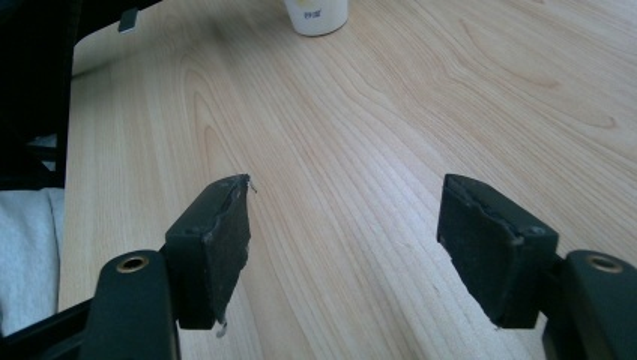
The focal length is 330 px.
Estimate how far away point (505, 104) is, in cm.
21.3
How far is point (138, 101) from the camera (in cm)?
30.5
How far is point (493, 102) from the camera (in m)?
0.22
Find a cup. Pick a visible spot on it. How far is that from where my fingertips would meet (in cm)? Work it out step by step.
Where the fingertips would meet: at (343, 198), depth ≈ 11.2 cm
Cup: at (317, 15), depth ≈ 28.1 cm
Forward = object depth - fingertip depth = 28.1 - 11.2 = 16.9 cm
Right of the fingertips ≈ -0.9 cm
Down from the fingertips ≈ -14.9 cm
Straight-line distance = √(forward² + right² + down²) = √(16.9² + (-0.9)² + (-14.9)²) = 22.5 cm
